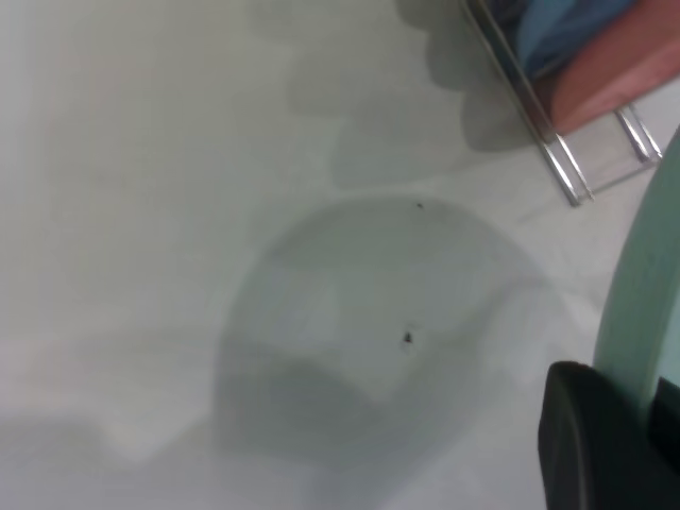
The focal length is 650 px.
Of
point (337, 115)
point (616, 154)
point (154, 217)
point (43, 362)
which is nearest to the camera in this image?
point (43, 362)

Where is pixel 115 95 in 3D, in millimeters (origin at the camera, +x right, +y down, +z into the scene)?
(-85, -62, 242)

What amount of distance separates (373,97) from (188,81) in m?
0.092

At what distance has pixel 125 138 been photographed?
239 mm

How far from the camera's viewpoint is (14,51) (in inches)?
8.89

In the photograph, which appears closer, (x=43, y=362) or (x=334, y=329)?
(x=43, y=362)

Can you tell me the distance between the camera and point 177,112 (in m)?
0.253

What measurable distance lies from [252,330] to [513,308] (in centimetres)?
14.1

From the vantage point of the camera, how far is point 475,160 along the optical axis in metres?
0.337

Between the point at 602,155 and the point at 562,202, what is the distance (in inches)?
2.23

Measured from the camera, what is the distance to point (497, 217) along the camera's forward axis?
334mm

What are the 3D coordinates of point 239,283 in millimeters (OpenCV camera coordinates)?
(-41, 8, 248)

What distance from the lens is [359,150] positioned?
29.8 centimetres

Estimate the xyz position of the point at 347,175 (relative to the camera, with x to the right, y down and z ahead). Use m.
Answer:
(0.000, -0.039, 0.290)

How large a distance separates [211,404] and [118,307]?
0.046m

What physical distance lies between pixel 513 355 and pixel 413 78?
0.481 ft

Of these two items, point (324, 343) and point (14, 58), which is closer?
point (14, 58)

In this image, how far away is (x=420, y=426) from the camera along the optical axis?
10.78 inches

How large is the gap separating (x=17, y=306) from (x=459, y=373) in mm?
180

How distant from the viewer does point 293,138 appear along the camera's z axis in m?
0.280

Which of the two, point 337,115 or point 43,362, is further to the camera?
point 337,115

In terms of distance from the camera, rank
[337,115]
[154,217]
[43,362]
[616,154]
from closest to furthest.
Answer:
[43,362] → [154,217] → [337,115] → [616,154]

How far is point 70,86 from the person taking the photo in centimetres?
23.3
